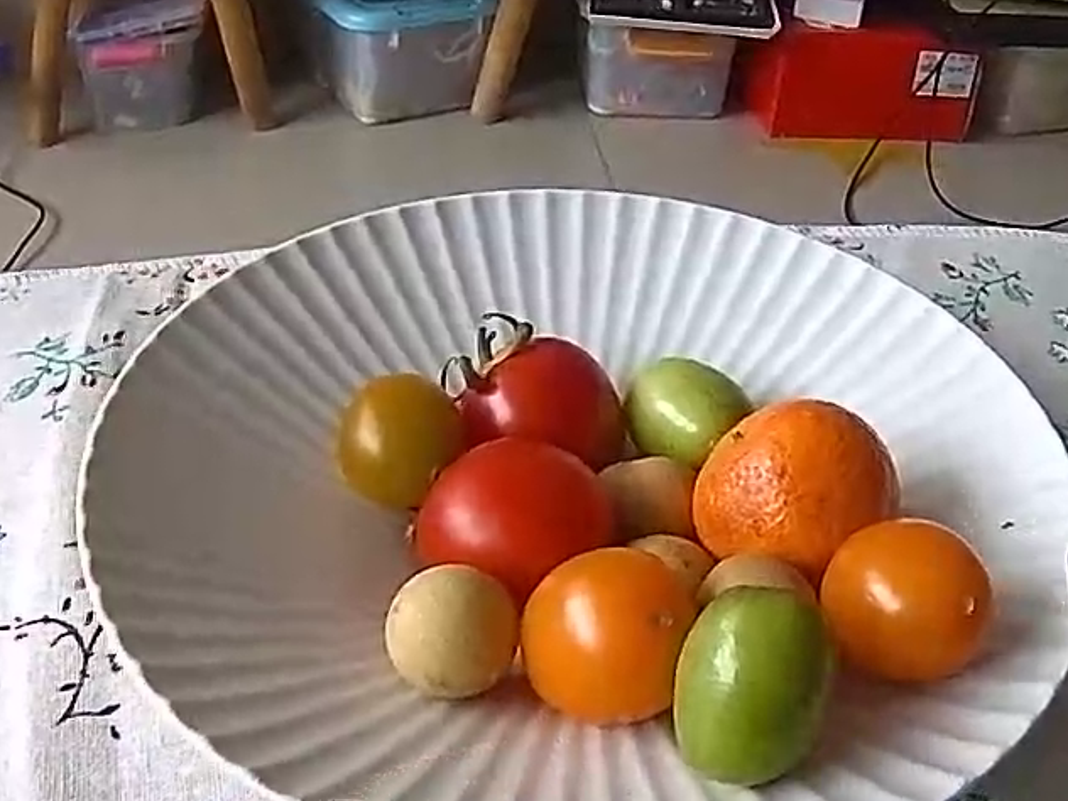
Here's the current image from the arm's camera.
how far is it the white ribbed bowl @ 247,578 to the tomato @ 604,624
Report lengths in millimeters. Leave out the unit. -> 74
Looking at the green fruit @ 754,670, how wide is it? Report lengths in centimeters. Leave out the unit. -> 2.5
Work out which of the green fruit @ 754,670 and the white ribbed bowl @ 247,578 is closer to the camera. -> green fruit
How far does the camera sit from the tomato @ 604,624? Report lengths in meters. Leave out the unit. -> 0.217
